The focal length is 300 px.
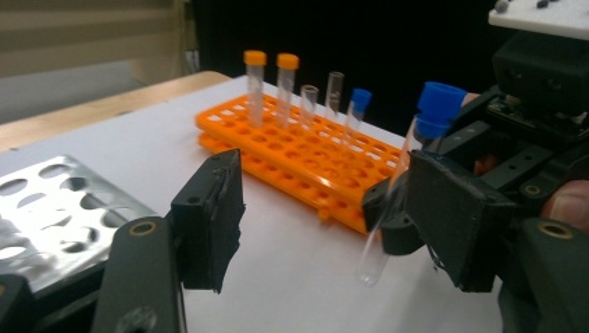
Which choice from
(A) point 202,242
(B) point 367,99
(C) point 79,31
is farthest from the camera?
(C) point 79,31

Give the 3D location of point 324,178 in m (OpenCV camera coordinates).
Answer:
(0.029, 0.011, 0.294)

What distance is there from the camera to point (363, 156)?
338mm

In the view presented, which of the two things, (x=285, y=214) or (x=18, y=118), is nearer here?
(x=285, y=214)

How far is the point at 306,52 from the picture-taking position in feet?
4.033

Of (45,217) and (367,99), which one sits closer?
(45,217)

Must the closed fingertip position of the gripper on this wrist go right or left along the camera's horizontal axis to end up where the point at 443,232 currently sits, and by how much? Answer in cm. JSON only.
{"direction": "right", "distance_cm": 3.2}

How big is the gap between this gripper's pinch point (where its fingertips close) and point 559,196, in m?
0.107

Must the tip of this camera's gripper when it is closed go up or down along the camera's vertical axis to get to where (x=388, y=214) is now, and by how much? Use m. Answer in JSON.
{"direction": "down", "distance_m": 0.022}

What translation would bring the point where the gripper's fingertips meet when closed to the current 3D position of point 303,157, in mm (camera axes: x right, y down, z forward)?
(0, -12, 207)

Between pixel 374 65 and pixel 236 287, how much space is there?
1.003 meters

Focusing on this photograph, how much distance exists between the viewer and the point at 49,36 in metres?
1.238

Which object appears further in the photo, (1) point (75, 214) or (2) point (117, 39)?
(2) point (117, 39)

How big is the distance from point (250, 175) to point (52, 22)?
1.412m

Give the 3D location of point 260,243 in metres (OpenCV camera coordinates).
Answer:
(-0.031, 0.072, 0.281)

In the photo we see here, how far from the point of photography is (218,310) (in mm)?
224

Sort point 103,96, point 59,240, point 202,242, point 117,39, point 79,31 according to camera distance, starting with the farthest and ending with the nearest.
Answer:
point 103,96 → point 117,39 → point 79,31 → point 59,240 → point 202,242

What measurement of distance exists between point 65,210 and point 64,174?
0.127ft

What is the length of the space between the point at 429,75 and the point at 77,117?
948 millimetres

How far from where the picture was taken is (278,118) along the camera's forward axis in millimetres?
356

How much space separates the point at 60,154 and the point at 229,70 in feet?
3.997

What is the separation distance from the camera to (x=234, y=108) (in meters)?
0.386

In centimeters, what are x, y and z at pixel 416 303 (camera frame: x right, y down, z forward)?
(10.3, 11.5, 25.3)

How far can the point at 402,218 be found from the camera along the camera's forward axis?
0.464ft

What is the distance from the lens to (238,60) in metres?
1.452

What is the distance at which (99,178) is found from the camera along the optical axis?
21.2 cm
